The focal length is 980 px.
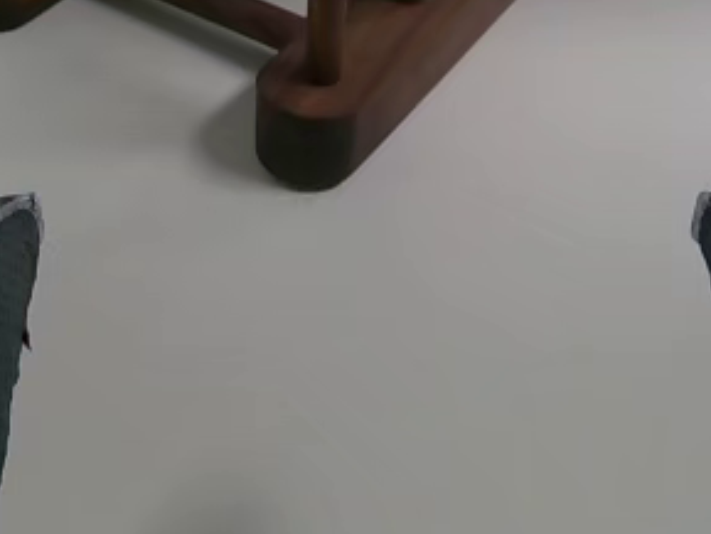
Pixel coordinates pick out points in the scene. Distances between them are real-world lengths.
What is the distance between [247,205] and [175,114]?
3.3 centimetres

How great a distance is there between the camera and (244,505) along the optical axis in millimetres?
155

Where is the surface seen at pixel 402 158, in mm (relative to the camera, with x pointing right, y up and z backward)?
(10, 24, -215)

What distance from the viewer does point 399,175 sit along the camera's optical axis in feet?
0.693

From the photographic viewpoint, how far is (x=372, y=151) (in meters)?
0.212

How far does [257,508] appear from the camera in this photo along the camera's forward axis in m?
0.155

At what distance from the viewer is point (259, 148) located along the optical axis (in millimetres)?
205

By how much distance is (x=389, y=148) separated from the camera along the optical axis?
217mm

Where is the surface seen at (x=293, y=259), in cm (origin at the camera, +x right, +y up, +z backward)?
(-1.2, 0.2, -19.3)

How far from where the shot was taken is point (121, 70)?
0.226 metres

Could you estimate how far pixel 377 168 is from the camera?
212mm

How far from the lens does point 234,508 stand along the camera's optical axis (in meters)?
0.154

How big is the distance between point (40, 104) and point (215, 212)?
5.3 centimetres

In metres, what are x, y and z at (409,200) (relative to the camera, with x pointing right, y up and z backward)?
(0.011, 0.014, -0.207)
